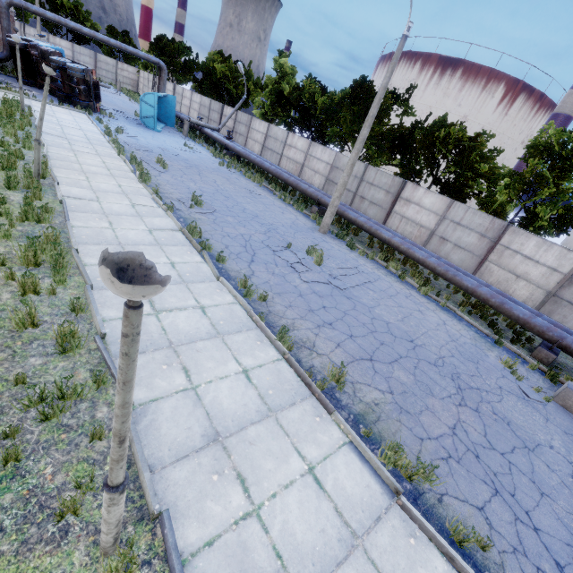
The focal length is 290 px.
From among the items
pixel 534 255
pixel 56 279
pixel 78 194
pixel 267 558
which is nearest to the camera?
pixel 267 558

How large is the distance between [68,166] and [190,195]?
15.0 ft

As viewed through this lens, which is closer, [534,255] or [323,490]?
[323,490]

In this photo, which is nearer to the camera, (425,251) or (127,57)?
(425,251)

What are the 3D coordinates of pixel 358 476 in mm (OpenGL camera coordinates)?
(1105, -2918, -4395)

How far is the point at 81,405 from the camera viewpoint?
13.0 feet

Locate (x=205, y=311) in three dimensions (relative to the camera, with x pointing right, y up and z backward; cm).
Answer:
(-186, -56, -657)

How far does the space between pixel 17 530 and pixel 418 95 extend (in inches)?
3806

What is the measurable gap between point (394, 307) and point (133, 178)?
1211 cm

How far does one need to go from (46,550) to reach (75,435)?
115 cm

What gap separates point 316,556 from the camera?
3.42 metres

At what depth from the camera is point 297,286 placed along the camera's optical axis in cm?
910

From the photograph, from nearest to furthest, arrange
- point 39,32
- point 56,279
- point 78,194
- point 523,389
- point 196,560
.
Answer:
point 196,560 → point 56,279 → point 523,389 → point 78,194 → point 39,32

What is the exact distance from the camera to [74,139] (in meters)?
14.6

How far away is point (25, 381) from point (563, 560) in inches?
329

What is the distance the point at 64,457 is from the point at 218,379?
224 centimetres

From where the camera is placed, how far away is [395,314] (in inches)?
385

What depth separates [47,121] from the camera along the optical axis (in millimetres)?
15695

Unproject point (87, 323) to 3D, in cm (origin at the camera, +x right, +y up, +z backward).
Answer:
(-359, -67, -517)

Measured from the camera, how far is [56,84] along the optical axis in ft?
73.2

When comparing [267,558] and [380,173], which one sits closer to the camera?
[267,558]

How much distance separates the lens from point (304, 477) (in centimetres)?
415

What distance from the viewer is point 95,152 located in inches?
542
